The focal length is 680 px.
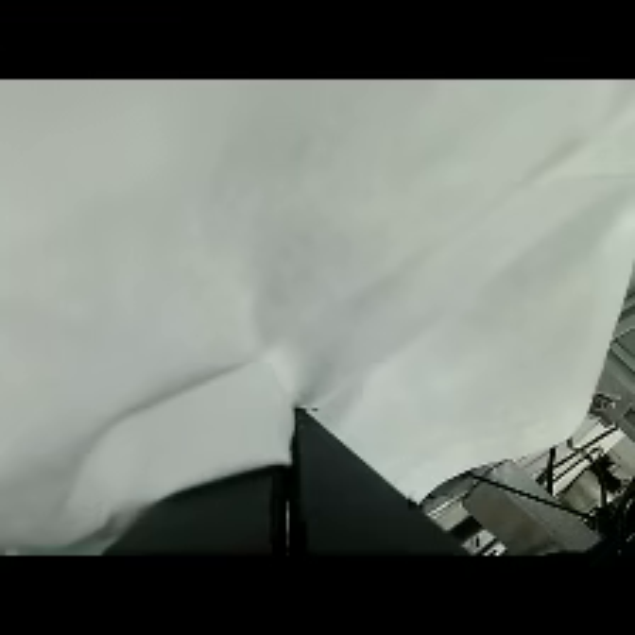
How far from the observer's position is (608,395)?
1.025ft
